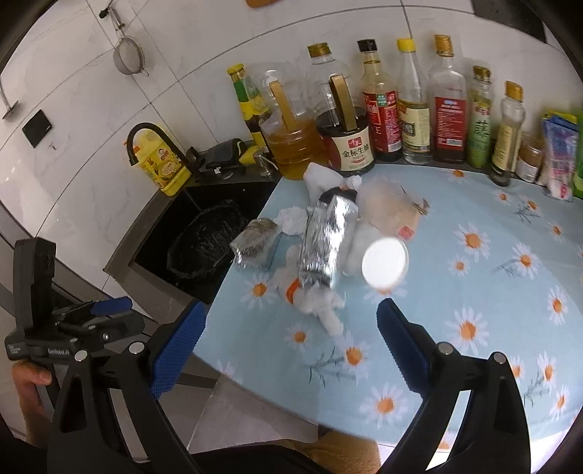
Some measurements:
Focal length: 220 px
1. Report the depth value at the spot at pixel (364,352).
Roughly 0.235 meters from the viewpoint.
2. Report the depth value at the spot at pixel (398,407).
Roughly 0.177 meters from the viewpoint.
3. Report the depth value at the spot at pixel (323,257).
Roughly 0.227 meters from the viewpoint.
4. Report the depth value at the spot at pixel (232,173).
Roughly 0.601 meters from the viewpoint.
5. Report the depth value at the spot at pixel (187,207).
Roughly 0.712 meters from the viewpoint.
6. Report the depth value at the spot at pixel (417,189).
Roughly 0.340 meters from the viewpoint.
